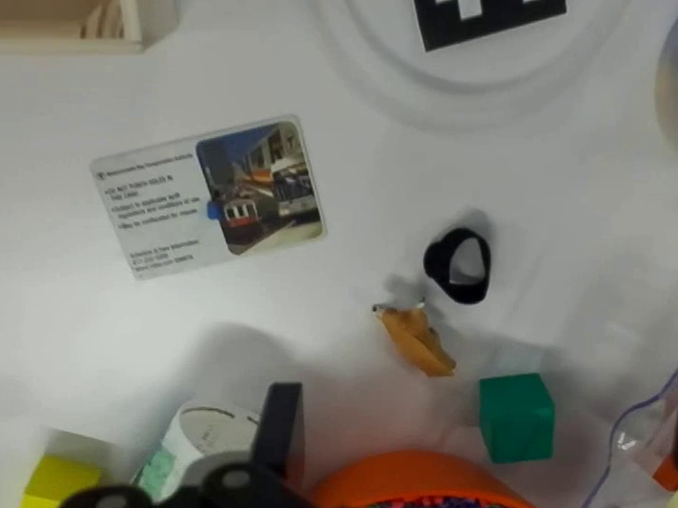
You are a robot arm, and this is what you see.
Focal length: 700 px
Width across the card at (211, 202), please. Round it. Say it as you would aloud.
five centimetres
Guess the length of the card at (211, 202). Round it. Say it as you would aloud.
nine centimetres
Say how far the green block at (516, 402) is from the card at (211, 202). Round it. Say it as you would aloud.
sixteen centimetres
